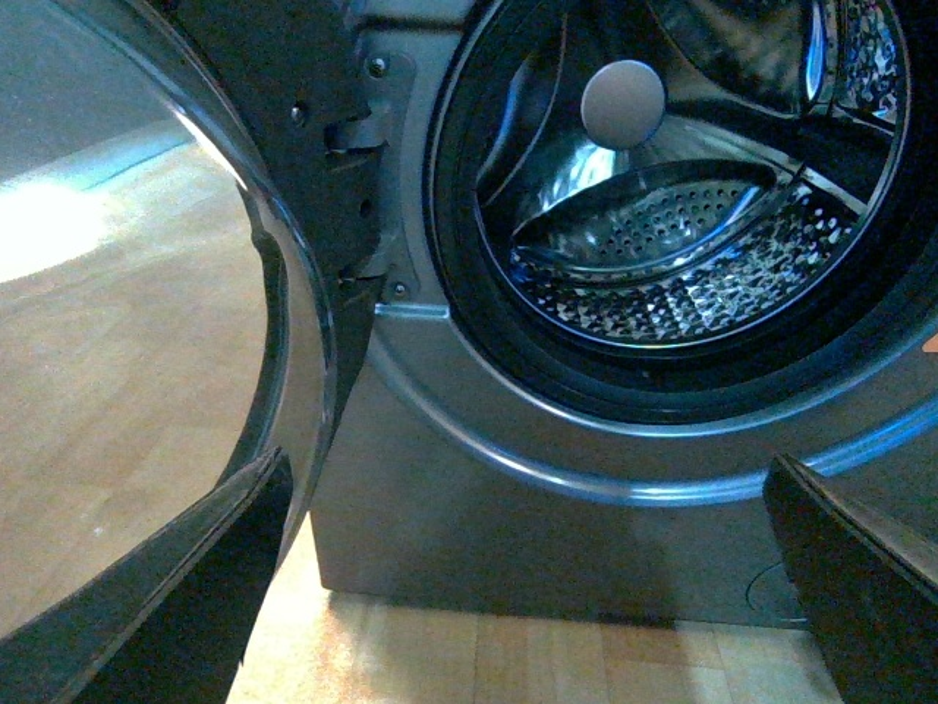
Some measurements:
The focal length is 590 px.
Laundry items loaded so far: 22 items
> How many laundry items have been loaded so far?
22 items
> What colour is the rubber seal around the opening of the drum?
The rubber seal is black.
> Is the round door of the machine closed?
No, the round door is standing open.
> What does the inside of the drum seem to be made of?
The inside of the drum seems to be made of shiny metal.
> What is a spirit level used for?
A spirit level is used to check whether a surface is perfectly horizontal or vertical.
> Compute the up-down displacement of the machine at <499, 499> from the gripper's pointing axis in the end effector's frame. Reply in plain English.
The tool-frame vertical offset from the gripper line to the machine at <499, 499> comes out to 30.9 centimetres down.
